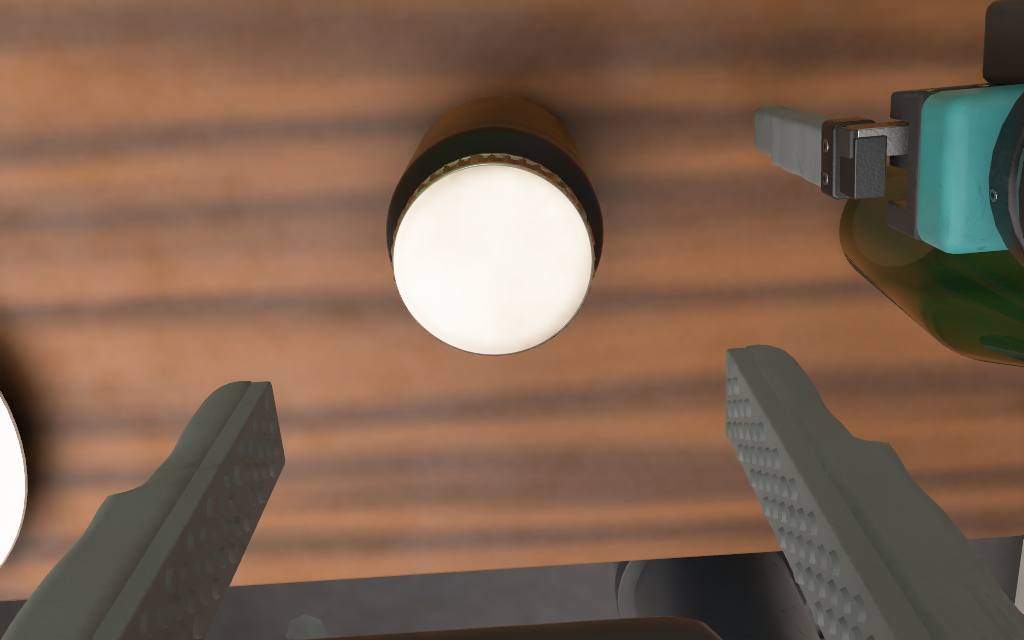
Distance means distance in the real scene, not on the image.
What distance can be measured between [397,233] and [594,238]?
69 millimetres

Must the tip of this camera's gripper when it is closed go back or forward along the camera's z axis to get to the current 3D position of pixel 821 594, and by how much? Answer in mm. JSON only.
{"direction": "back", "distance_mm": 53}

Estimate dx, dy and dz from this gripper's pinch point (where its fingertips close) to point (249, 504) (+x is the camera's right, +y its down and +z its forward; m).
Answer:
(-0.040, 0.014, -0.020)

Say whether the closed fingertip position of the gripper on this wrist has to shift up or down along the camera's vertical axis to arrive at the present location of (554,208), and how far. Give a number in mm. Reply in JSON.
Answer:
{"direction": "up", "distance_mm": 50}

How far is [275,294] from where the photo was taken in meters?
0.42

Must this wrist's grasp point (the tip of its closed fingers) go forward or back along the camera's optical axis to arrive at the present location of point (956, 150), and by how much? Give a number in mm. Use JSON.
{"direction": "forward", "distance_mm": 58}

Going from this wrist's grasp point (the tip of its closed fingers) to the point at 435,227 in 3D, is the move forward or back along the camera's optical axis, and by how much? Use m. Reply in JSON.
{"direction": "forward", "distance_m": 0.122}

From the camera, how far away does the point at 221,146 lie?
0.40 meters

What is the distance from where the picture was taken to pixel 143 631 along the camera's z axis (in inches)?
4.18

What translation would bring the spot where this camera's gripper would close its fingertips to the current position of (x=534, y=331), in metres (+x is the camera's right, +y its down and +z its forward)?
(0.009, -0.012, 0.134)

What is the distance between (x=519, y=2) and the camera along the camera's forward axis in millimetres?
380

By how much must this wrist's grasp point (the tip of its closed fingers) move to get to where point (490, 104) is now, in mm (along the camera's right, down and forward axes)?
(-6, -100, 195)

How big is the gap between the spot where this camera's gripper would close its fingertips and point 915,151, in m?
0.15

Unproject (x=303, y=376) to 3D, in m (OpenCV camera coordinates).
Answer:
(-0.099, 0.027, 0.438)

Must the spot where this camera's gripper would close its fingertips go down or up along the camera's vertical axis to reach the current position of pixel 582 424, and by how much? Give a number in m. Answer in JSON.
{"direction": "down", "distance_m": 0.035}

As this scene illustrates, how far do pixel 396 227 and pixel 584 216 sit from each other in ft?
0.20

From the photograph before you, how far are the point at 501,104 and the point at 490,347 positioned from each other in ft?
0.36

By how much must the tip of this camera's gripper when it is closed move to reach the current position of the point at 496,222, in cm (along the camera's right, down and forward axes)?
(-0.3, -4.6, 12.1)

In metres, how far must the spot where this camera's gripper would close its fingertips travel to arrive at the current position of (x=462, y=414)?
0.28

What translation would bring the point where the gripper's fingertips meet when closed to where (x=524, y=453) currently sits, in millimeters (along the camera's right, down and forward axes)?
(8, 50, 285)
